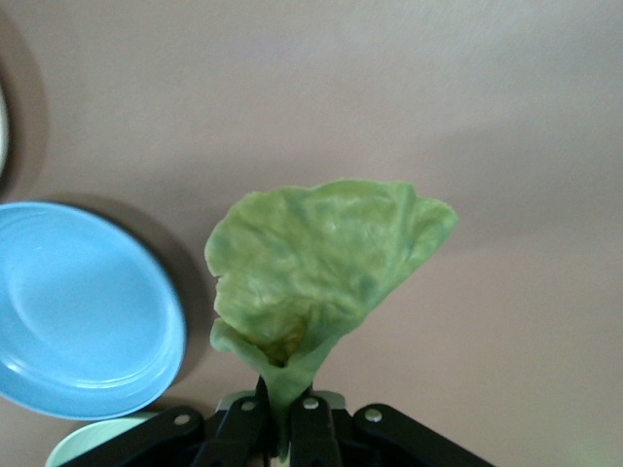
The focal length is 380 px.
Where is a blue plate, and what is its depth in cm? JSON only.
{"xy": [93, 336], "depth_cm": 32.9}
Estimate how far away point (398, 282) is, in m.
0.13
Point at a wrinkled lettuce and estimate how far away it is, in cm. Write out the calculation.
Position in the image: (304, 260)
Edges: (226, 350), (375, 182)
Span in the image = sqrt((375 - 226)^2 + (350 - 182)^2) = 225 px
Real span: about 7.5 cm
Distance from the camera = focal length * real span / span in the image = 380 * 7.5 / 225 = 12.7 cm
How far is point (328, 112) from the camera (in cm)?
26.0
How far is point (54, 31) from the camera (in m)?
0.25
